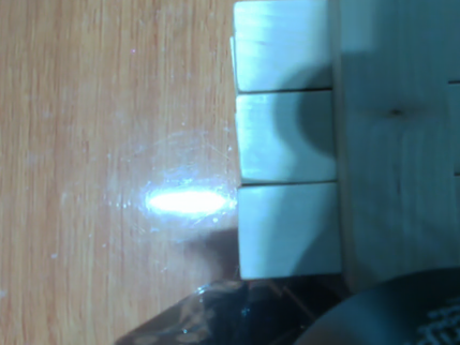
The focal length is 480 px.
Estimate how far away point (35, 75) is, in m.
0.243
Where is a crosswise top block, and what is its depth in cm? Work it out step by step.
Pixel: (386, 5)
Endpoints: (336, 133), (449, 127)
Apparent size = √((449 − 336)² + (133 − 127)²) = 113 px
Real size ≈ 2.7 cm
Distance = focal length × real size / apparent size = 480 × 2.7 / 113 = 11.5 cm
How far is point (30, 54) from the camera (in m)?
0.243
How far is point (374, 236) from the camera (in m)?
0.119
